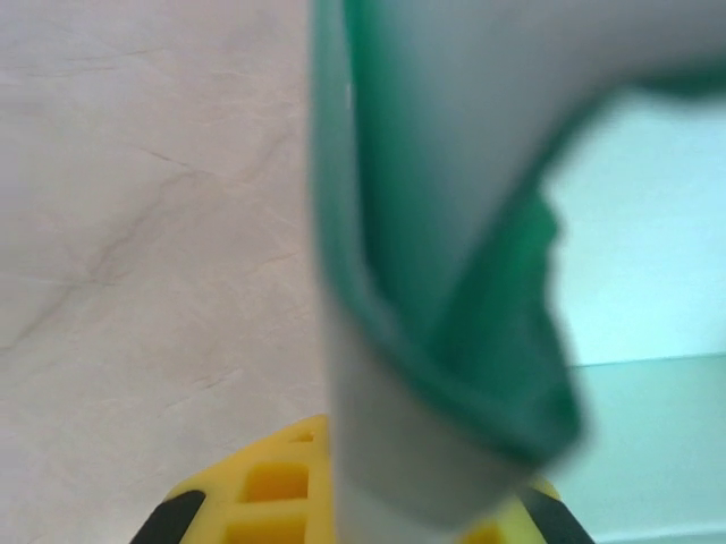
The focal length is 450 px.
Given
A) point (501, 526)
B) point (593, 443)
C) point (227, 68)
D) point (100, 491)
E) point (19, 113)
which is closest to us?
point (501, 526)

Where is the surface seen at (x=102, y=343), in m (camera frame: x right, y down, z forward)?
(-0.114, 0.032, 0.198)

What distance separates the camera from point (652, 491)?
0.443ft

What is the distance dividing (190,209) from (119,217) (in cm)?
3.2

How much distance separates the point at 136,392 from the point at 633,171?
20.7cm

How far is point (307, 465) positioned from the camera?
0.07m

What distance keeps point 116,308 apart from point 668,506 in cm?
22.2

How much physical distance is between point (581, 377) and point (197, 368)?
6.38 inches

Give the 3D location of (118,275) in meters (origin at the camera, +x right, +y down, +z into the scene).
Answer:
(-0.111, 0.001, 0.206)

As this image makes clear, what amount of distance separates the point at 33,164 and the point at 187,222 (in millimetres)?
73

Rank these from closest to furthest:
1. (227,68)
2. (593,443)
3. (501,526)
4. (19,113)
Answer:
(501,526) → (593,443) → (19,113) → (227,68)

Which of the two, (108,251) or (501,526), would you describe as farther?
(108,251)

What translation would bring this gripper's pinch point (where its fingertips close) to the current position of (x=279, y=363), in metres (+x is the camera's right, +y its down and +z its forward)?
(-0.039, 0.009, 0.127)

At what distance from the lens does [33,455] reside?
0.599ft

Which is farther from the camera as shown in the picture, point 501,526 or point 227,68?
point 227,68

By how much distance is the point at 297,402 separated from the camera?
21.8 centimetres

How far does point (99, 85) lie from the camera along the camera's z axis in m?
0.22

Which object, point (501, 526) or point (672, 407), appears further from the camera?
point (672, 407)

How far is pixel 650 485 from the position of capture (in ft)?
0.45

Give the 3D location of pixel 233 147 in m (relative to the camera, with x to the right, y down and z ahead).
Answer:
(-0.065, -0.066, 0.235)

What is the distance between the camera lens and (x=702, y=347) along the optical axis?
0.15m

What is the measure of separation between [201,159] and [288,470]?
0.640 feet

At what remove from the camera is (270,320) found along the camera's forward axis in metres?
0.22

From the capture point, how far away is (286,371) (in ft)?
0.72

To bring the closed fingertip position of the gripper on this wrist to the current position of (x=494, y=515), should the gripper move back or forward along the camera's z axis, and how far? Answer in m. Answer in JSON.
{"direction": "back", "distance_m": 0.035}

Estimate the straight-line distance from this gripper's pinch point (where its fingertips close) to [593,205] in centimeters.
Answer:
8.9

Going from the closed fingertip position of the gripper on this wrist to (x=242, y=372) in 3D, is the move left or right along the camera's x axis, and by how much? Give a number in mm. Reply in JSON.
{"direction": "left", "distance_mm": 56}
